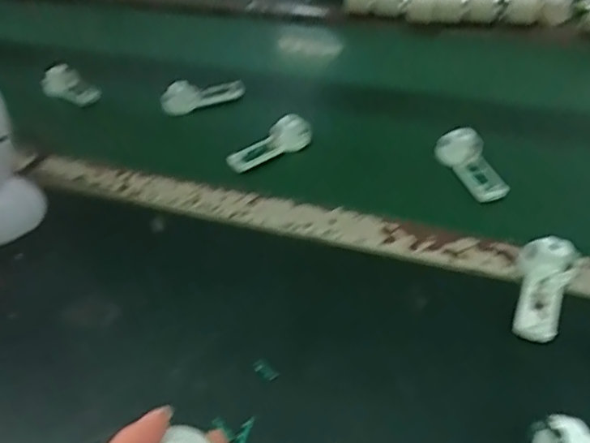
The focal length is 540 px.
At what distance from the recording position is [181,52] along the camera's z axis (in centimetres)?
86.6

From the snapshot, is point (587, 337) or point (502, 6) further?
point (502, 6)

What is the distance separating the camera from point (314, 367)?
39.1cm

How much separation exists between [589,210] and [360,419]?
46.2cm

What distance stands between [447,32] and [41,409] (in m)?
0.673

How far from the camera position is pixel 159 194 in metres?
0.532

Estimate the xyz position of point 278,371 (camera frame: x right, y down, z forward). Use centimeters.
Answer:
(-1.2, 10.7, 38.9)

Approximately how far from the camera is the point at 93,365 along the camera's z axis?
0.481m

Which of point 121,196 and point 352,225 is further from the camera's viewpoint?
point 121,196

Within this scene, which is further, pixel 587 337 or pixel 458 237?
pixel 458 237

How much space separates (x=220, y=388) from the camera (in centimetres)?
38.1

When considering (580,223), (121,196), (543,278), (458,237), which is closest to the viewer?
(543,278)

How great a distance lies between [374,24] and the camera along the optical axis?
2.585 feet

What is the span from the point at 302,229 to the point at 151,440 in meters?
0.290

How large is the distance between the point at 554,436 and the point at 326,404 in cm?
14.0

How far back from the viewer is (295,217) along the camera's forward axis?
499 mm

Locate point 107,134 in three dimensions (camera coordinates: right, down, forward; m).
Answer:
(-0.283, -0.131, 0.819)

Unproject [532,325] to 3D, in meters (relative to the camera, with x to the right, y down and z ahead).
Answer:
(0.168, 0.074, 0.386)

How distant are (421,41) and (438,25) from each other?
0.043 meters

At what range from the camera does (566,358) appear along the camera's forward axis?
0.375 meters

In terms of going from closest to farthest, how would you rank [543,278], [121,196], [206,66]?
[543,278] < [121,196] < [206,66]

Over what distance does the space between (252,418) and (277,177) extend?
0.286 meters

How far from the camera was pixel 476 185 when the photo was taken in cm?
51.9
